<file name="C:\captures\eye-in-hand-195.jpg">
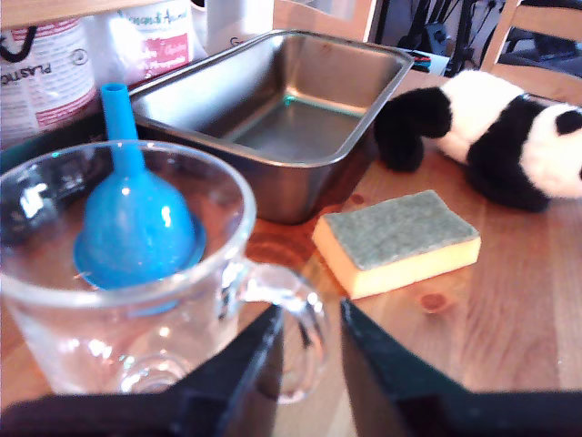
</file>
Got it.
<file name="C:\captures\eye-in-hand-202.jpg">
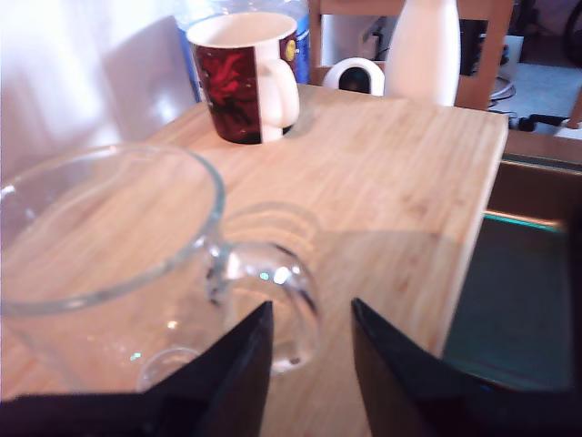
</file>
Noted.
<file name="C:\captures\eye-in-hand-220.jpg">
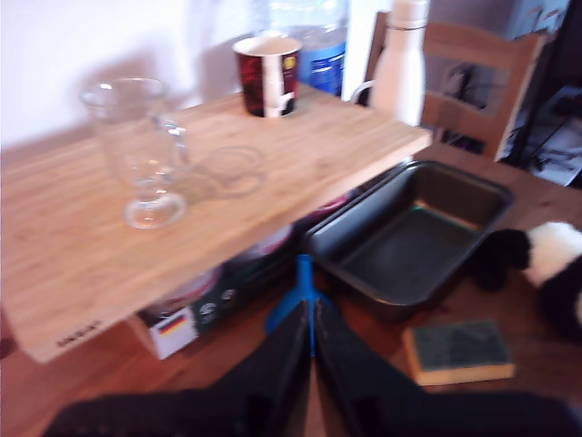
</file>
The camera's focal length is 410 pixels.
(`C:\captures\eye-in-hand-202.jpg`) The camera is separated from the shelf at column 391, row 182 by 28.7 cm.
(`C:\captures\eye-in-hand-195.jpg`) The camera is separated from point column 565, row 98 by 105.2 cm.
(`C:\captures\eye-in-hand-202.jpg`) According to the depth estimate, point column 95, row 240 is 25.0 cm from the camera.
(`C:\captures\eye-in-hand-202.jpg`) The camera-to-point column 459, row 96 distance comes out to 69.0 cm.
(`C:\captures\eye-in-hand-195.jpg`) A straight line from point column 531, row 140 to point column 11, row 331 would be 34.8 cm long.
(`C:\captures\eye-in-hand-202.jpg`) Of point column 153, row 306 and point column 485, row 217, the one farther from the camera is point column 485, row 217.
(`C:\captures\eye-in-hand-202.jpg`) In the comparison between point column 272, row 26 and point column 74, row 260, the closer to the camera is point column 74, row 260.
